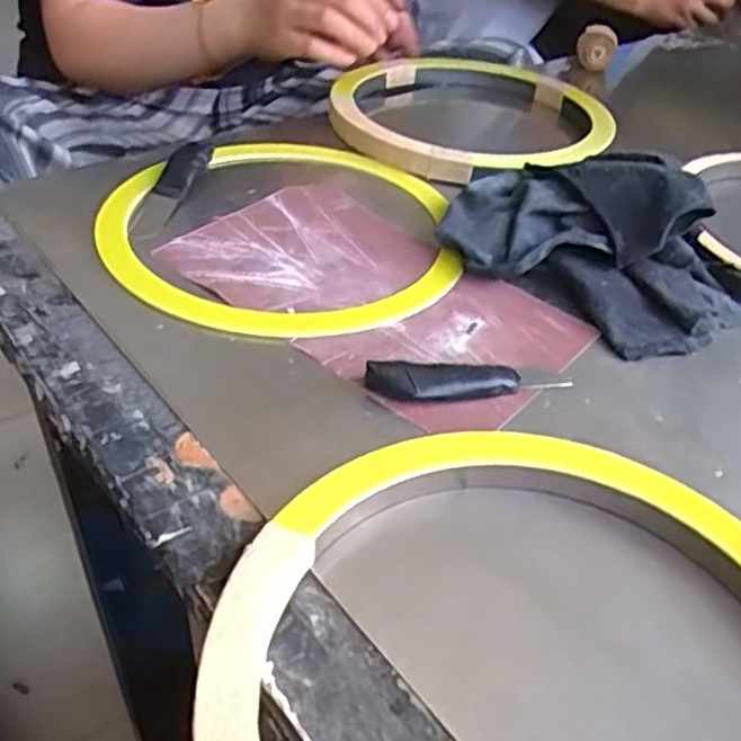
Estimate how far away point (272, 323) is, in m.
0.475
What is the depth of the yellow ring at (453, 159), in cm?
62.9
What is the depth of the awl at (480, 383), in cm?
37.5
